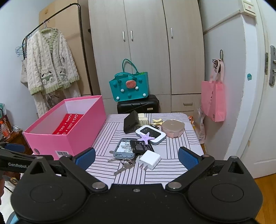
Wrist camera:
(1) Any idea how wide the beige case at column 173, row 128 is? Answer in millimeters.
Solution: It's about 78 mm across.
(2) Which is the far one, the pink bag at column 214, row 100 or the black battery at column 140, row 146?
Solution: It's the pink bag.
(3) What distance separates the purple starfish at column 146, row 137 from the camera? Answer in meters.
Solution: Its depth is about 0.388 m.
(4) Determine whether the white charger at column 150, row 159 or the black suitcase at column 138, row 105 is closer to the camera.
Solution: The white charger is closer.
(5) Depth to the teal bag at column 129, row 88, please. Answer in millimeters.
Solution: About 1011 mm from the camera.
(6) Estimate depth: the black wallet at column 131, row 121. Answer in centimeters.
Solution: 45.0 cm, roughly.
